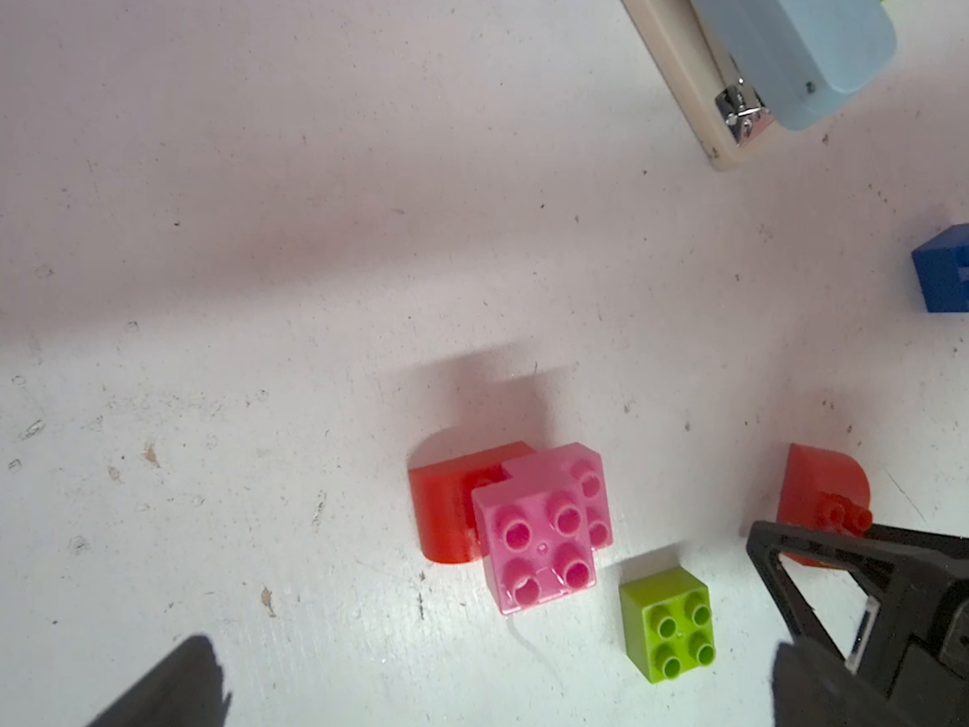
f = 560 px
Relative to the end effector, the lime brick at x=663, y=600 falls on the right.
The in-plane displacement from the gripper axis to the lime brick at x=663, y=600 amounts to 2.8 inches right and 3.9 inches down.
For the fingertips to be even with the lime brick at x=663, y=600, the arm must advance 3.9 inches.
